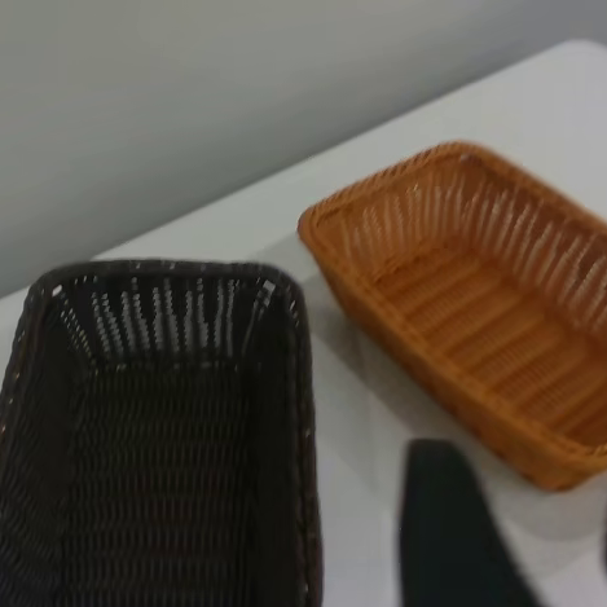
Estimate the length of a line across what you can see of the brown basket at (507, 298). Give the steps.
True size: about 19.0 cm
Edge pixels: (421, 382), (583, 211)
Size in the image = sqrt((583 - 421)^2 + (382 - 211)^2) = 236 px
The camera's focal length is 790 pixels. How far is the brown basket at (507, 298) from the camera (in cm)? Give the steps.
Distance = focal length * true size / size in the image = 790 * 19.0 / 236 = 63.6 cm
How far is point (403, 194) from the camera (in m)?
0.70
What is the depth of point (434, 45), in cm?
95.5
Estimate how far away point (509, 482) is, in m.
0.57
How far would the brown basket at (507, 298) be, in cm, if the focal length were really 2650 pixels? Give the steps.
Distance = focal length * true size / size in the image = 2650 * 19.0 / 236 = 213.3 cm
